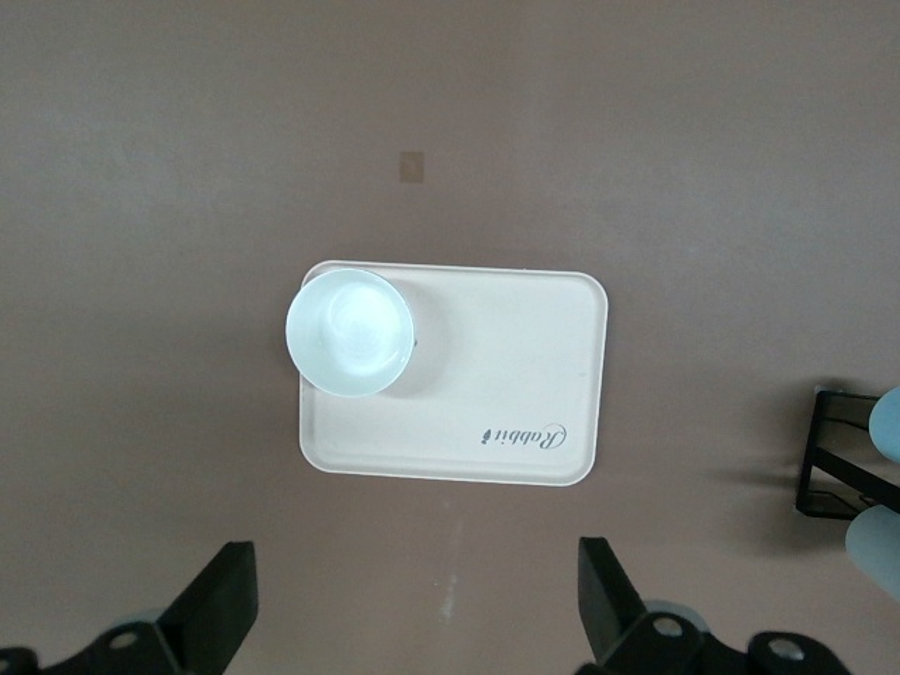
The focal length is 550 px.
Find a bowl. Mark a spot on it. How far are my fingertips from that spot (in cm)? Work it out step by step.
Where the fingertips would meet: pixel (420, 549), depth ~ 16.4 cm
Bowl: pixel (348, 329), depth ~ 54.4 cm
Ahead = object depth - fingertip depth = 54.4 - 16.4 = 38.0 cm
Right of the fingertips ~ -9.6 cm
Down from the fingertips ~ -7.6 cm
Total distance = sqrt(ahead**2 + right**2 + down**2) = sqrt(38.0**2 + (-9.6)**2 + (-7.6)**2) = 39.9 cm
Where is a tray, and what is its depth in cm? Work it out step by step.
Position in the image: (495, 397)
Edge pixels: (447, 479), (457, 267)
Size in pixels = sqrt((457 - 447)**2 + (479 - 267)**2) = 212 px
True size ~ 22.2 cm
Depth = focal length * true size / size in pixels = 550 * 22.2 / 212 = 57.6 cm
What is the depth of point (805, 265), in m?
0.534
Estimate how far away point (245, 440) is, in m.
0.582
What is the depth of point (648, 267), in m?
0.541
